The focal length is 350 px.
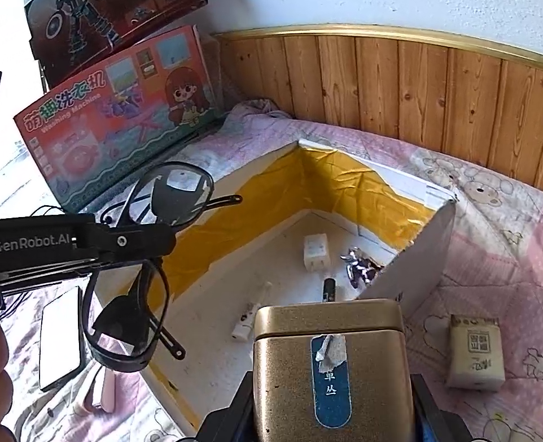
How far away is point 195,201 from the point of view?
0.761 ft

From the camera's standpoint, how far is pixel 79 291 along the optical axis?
1.613 ft

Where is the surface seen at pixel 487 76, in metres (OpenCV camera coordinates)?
(0.322, -0.250, 0.442)

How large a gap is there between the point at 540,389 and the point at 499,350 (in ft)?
0.211

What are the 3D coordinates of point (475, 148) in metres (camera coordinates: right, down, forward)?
(0.346, -0.143, 0.526)

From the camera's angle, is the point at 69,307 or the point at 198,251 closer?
the point at 198,251

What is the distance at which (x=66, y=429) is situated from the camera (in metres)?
0.307

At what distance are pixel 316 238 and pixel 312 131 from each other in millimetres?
346

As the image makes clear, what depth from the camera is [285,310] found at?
0.329 feet

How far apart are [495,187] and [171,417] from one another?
0.548 m

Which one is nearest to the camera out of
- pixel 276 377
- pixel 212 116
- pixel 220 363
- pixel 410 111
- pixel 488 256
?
pixel 276 377

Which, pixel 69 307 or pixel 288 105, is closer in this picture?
pixel 69 307

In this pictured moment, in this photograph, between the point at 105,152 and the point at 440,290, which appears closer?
the point at 440,290

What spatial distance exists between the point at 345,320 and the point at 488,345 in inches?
10.23

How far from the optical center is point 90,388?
1.079ft

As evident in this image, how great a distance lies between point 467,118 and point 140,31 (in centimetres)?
72.4

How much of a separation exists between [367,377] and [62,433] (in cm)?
41.2

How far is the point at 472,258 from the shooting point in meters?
0.377

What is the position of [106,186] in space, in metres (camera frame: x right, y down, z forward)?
(-0.406, -0.099, 0.787)

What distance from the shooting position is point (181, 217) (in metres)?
0.225

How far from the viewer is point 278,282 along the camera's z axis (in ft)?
1.361

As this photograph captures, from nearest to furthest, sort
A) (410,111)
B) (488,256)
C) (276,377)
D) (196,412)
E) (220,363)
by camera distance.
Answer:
(276,377) < (196,412) < (220,363) < (488,256) < (410,111)

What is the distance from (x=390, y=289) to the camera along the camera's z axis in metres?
0.253
